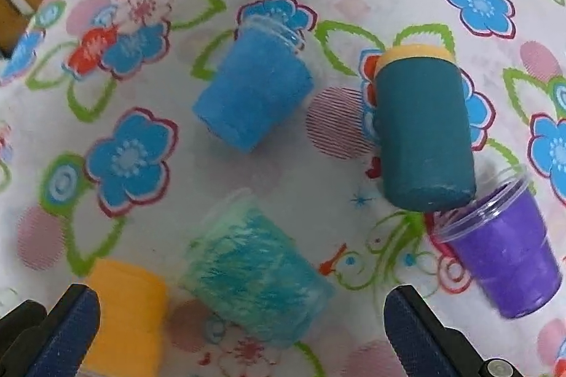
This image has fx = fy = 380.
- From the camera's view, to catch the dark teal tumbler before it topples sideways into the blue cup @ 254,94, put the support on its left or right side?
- left
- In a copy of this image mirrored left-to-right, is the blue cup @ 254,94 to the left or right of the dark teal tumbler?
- right
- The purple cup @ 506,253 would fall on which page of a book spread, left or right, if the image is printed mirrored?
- left
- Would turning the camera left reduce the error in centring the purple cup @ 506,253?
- no
